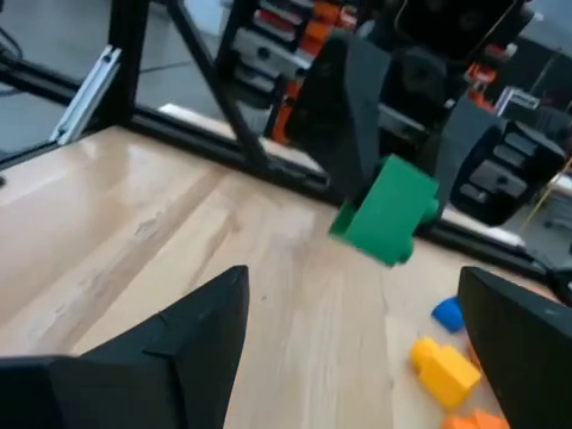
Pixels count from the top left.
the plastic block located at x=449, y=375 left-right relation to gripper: right
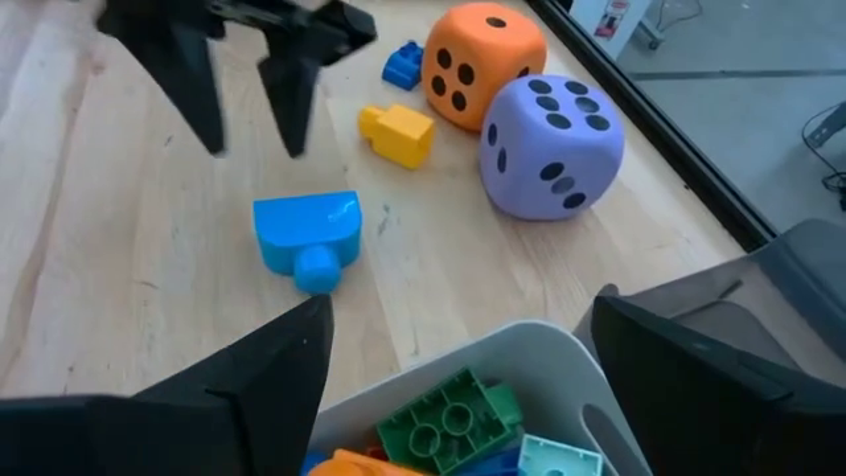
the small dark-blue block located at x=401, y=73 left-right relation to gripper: left
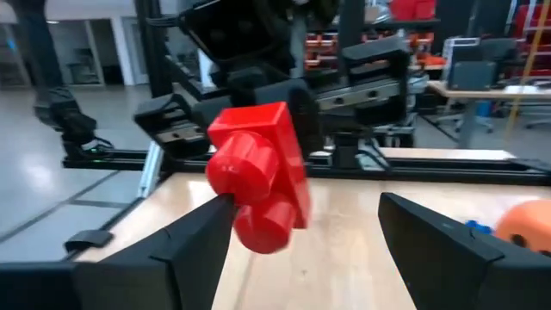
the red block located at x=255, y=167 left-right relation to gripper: left
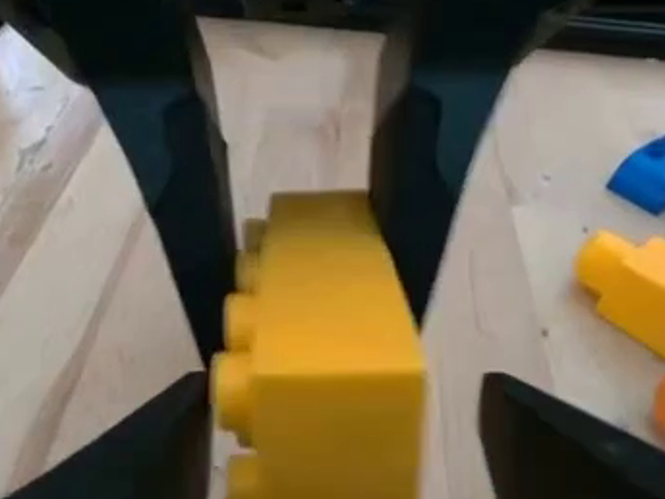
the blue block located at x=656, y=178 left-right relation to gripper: right
